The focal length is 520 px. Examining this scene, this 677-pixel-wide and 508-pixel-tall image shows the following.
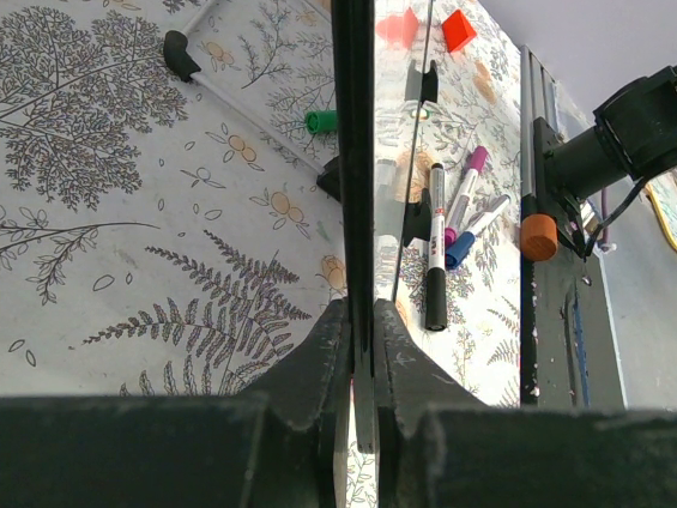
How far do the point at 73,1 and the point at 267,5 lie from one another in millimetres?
136

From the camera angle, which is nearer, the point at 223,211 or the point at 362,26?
the point at 362,26

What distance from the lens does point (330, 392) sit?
0.081m

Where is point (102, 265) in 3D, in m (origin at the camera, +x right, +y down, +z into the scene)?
(-0.083, 0.004, 0.187)

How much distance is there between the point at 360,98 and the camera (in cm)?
7.9

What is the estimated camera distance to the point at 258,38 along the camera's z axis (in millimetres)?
311

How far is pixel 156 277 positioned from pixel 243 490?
177 millimetres

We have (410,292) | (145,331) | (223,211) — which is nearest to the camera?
(145,331)

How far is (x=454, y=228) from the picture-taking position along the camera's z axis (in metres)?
0.352

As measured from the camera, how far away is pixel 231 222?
0.234m

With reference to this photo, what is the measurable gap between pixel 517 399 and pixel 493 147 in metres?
0.257

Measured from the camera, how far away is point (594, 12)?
712mm

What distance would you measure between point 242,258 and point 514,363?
0.205 meters

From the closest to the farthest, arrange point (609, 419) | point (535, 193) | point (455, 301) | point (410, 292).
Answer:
point (609, 419) < point (410, 292) < point (455, 301) < point (535, 193)

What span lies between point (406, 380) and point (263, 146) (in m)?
0.206

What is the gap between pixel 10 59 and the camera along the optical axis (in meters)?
0.200

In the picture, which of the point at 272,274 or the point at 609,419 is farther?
the point at 272,274

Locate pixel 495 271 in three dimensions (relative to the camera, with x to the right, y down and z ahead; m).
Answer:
(0.118, 0.013, 0.379)

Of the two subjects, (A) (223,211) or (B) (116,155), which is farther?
(A) (223,211)

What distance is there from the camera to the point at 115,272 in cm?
18.9

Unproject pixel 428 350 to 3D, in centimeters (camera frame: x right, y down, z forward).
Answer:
(5.0, 5.4, 28.5)

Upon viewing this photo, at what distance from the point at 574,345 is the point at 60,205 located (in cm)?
37.3

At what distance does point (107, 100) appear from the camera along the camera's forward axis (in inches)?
8.66
